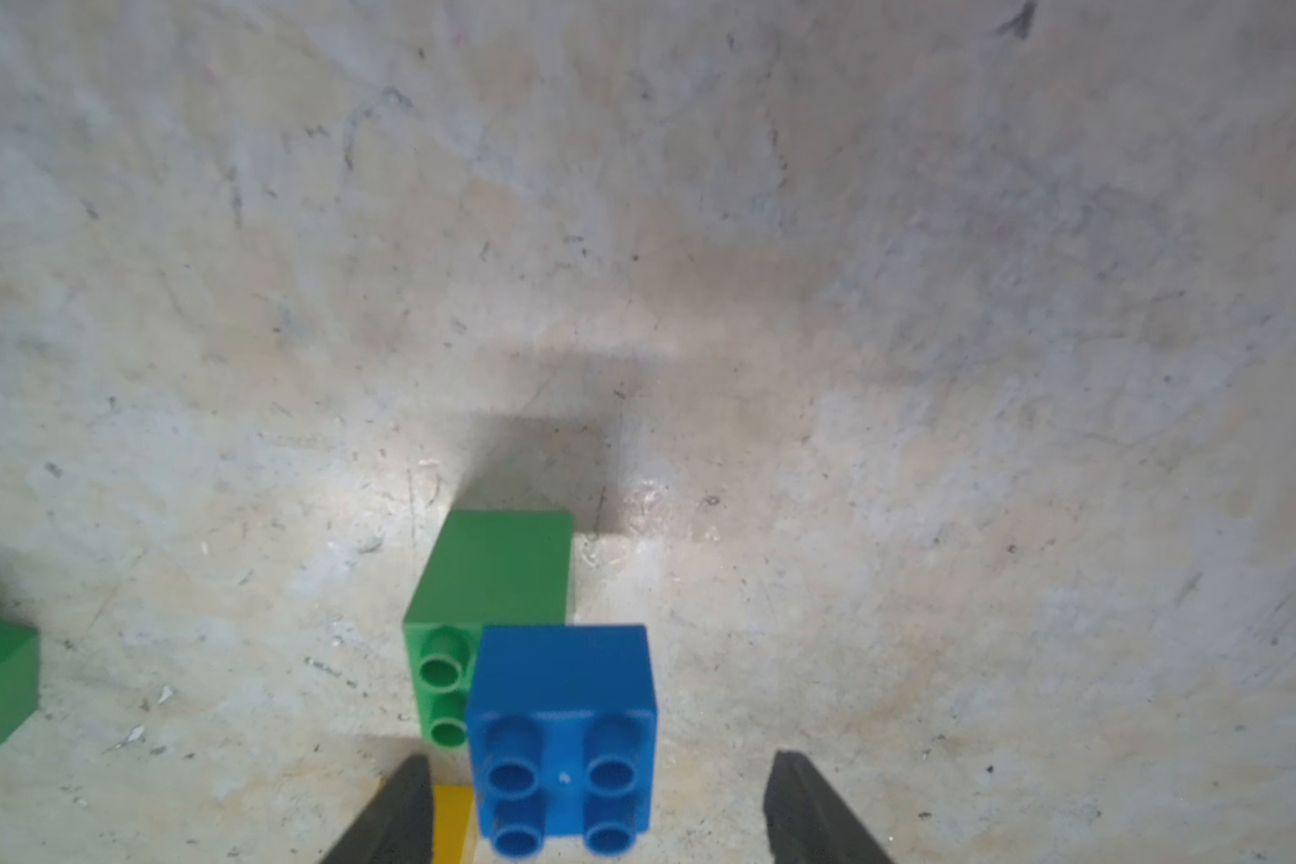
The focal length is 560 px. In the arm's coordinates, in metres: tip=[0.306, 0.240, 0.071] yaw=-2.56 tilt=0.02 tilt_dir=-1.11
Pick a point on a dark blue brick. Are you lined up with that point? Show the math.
Dark blue brick: pixel (562, 736)
Spot straight below the gripper: (613, 765)
Error right in the picture ≈ -0.009 m
Error up in the picture ≈ 0.003 m
Picture right, in the arm's axes = (cos(yaw), sin(yaw)) = (cos(-2.56), sin(-2.56)) = (-0.836, -0.549)
Picture up, in the arm's axes = (-sin(yaw), cos(yaw)) = (0.549, -0.836)
Move = error right × picture right + error up × picture up = -0.009 × (-0.836, -0.549) + 0.003 × (0.549, -0.836) = (0.009, 0.002) m
Target = tip + move = (0.306, 0.240) + (0.009, 0.002) = (0.315, 0.242) m
Length of the move = √(0.009² + 0.002²) = 0.009 m
Lined up (within 0.02 m)? 0.009 < 0.02, so yes
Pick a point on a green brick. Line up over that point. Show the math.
Green brick: pixel (492, 582)
Spot straight below the gripper: (613, 765)
Error right in the picture ≈ -0.026 m
Error up in the picture ≈ 0.010 m
Picture right, in the arm's axes = (cos(yaw), sin(yaw)) = (cos(-2.56), sin(-2.56)) = (-0.836, -0.549)
Picture up, in the arm's axes = (-sin(yaw), cos(yaw)) = (0.549, -0.836)
Move = error right × picture right + error up × picture up = -0.026 × (-0.836, -0.549) + 0.010 × (0.549, -0.836) = (0.027, 0.006) m
Target = tip + move = (0.306, 0.240) + (0.027, 0.006) = (0.333, 0.246) m
Length of the move = √(0.027² + 0.006²) = 0.028 m
Already lined up (within 0.02 m)? 0.028 ≥ 0.02, so no
